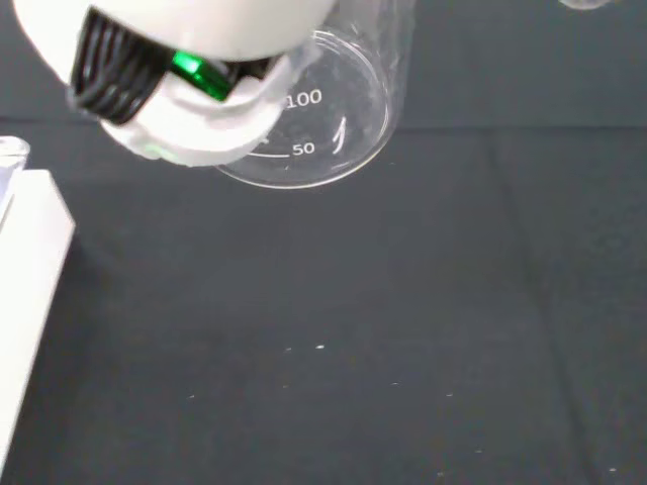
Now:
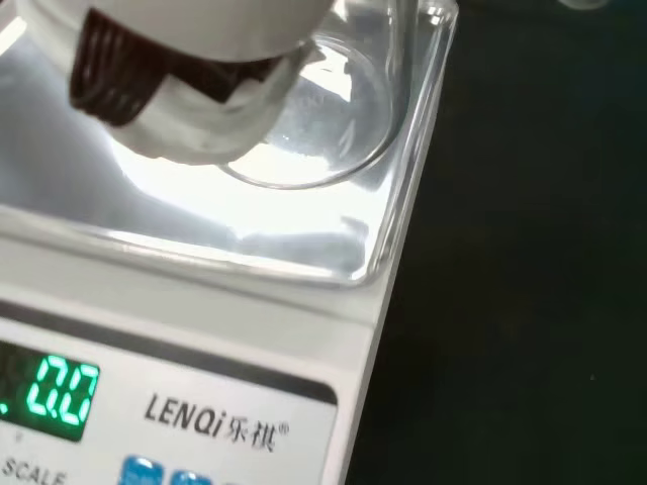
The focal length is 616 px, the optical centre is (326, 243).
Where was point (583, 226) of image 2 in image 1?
[188, 283]
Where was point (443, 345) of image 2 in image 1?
[68, 405]
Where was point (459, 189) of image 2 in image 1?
[91, 277]
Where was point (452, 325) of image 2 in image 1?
[76, 388]
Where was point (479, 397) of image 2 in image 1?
[94, 437]
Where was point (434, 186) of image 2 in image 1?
[70, 280]
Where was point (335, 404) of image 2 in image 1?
out of view
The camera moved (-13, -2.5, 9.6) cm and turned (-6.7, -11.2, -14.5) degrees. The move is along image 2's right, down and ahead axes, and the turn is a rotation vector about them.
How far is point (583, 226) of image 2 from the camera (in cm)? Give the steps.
Same point in image 1: (188, 283)
Lens distortion: small
Without the rotation = (188, 283) rotated by (6.7, 11.2, 14.5) degrees = (313, 191)
Shift in x = 313 - 583 = -270 px
Pixels from centre = 313 - 326 = -13 px
Depth = (focal length · move right - pixels from centre · move ahead) / shift = (616 · (-13) - (-13) · 9.6) / (-270) = (-8008 - (-124.8)) / (-270) = -7883.2 / (-270) = 29.2 cm
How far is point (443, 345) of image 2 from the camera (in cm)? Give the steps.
Same point in image 1: (68, 405)
Lens distortion: small
Without the rotation = (68, 405) rotated by (6.7, 11.2, 14.5) degrees = (182, 274)
Shift in x = 182 - 443 = -261 px
Pixels from centre = 182 - 326 = -144 px
Depth = (focal length · move right - pixels from centre · move ahead) / shift = (616 · (-13) - (-144) · 9.6) / (-261) = (-8008 - (-1382.4)) / (-261) = -6625.6 / (-261) = 25.4 cm
